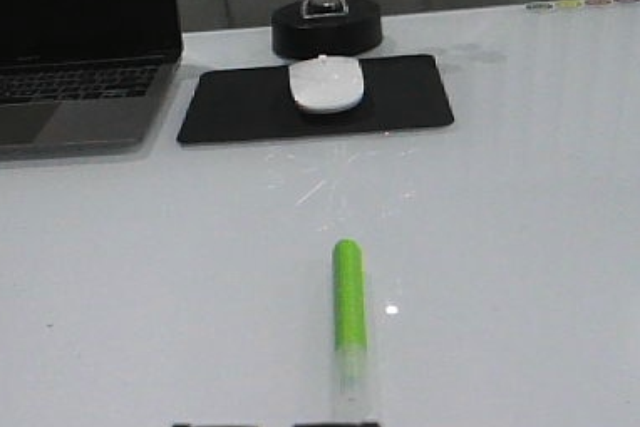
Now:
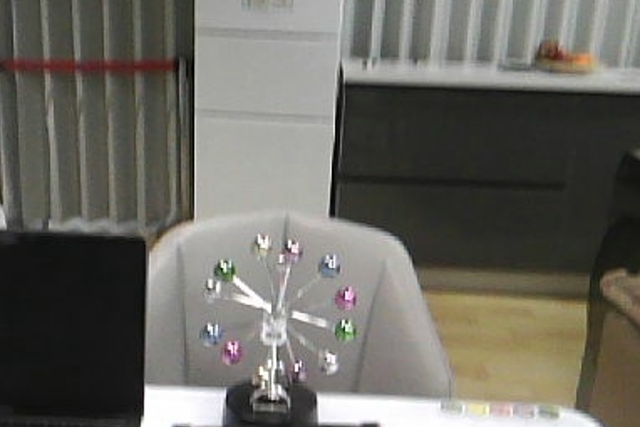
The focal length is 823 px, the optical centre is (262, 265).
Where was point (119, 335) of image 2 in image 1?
out of view
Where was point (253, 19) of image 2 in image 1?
out of view
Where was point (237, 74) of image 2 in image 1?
out of view
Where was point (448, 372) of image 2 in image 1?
out of view
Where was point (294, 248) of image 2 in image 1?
out of view
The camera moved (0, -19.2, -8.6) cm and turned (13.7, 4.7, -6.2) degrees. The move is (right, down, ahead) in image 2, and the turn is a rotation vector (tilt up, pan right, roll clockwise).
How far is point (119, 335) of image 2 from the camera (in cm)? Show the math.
Same point in image 1: out of view, so can't triangulate
Estimated depth ≈ 88.0 cm
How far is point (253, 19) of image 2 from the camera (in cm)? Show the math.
Same point in image 1: out of view, so can't triangulate
Estimated depth ≈ 327.7 cm
